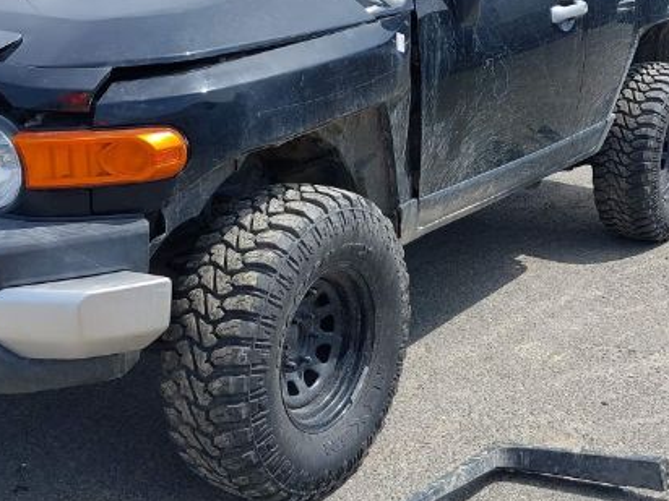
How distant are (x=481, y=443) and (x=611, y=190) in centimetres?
211

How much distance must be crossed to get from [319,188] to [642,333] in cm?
194

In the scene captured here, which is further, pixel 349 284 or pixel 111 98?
pixel 349 284

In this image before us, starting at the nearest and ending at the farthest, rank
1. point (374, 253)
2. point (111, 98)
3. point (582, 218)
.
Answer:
point (111, 98) < point (374, 253) < point (582, 218)

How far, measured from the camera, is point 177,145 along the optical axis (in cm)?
280

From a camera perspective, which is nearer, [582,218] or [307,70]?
[307,70]

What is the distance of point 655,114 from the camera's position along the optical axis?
524 centimetres

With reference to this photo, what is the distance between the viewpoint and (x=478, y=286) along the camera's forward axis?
16.9 feet

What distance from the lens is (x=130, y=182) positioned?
2781 mm

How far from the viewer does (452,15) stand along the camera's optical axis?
3.82 metres

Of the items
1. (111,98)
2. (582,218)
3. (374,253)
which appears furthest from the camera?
(582,218)

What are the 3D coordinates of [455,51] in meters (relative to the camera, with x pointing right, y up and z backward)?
(0.42, 0.69, -3.85)

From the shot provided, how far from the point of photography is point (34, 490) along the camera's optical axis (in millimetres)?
3462

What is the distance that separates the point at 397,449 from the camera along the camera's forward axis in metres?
3.68

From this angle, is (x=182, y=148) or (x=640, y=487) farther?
(x=640, y=487)

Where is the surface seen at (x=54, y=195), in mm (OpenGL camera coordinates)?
(-691, 137, -2779)

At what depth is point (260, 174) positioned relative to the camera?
3409 millimetres

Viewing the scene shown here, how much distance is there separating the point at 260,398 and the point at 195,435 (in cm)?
20

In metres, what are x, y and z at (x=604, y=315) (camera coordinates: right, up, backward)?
(1.15, -0.27, -4.78)

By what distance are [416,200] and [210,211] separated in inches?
38.2

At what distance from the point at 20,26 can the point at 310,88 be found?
80 centimetres

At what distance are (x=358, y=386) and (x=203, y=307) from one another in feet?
2.36

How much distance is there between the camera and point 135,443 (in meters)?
3.72
